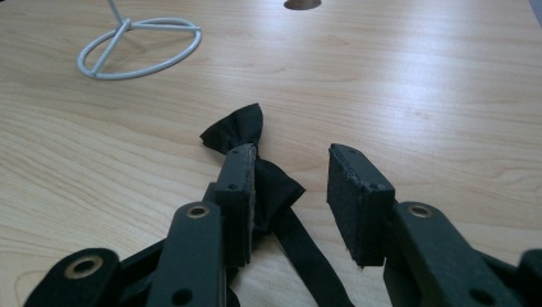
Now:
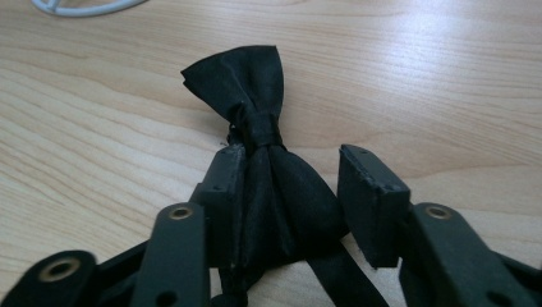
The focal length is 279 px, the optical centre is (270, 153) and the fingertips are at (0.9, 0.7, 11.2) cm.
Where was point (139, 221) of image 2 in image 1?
[147, 222]
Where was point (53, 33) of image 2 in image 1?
[92, 91]
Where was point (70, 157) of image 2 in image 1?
[98, 178]
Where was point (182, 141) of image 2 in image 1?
[183, 167]
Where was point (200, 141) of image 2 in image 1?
[196, 167]
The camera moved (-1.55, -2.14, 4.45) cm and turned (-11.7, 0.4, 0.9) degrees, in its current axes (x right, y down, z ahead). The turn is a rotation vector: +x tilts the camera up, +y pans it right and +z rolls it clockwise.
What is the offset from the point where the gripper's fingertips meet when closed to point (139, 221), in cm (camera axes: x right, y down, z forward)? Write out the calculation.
Same point in image 1: (147, 222)
Lens distortion: small
Corrected for the turn = (147, 222) rotated by (11.7, -0.4, -0.9) degrees = (149, 166)
Shift in y = 166 - 221 = -55 px
Pixels from centre = 166 - 153 = 13 px
Depth = (focal length * move down - pixels from centre * move ahead) / shift = (279 * (-2.14) - 13 * 4.45) / (-55) = (-597.06 - 57.85) / (-55) = -654.91 / (-55) = 11.9 cm
Right of the camera = (x - centre x) * depth / focal length = (139 - 270) * 11.9 / 279 = -5.6 cm
Down from the camera = (y - centre y) * depth / focal length = (221 - 153) * 11.9 / 279 = 2.9 cm
From the fingertips = (right, down, depth) - fingertips = (-5.6, 2.9, 11.9) - (0.9, 0.7, 11.2) = (-6.5, 2.2, 0.7) cm
Between the fingers? no
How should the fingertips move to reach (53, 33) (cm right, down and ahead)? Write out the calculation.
Same point in image 1: (92, 91)
Lens distortion: small
Corrected for the turn = (92, 91) rotated by (11.7, -0.4, -0.9) degrees = (75, 30)
Shift in x = 75 - 53 = 22 px
Pixels from centre = 75 - 270 = -195 px
Depth = (focal length * move right - pixels from centre * move ahead) / shift = (279 * (-1.55) - (-195) * 4.45) / 22 = (-432.45 - (-867.75)) / 22 = 435.3 / 22 = 19.8 cm
Right of the camera: about -15.6 cm
Down from the camera: about -8.6 cm
From the fingertips = (right, down, depth) - fingertips = (-15.6, -8.6, 19.8) - (0.9, 0.7, 11.2) = (-16.5, -9.3, 8.6) cm
Between the fingers? no
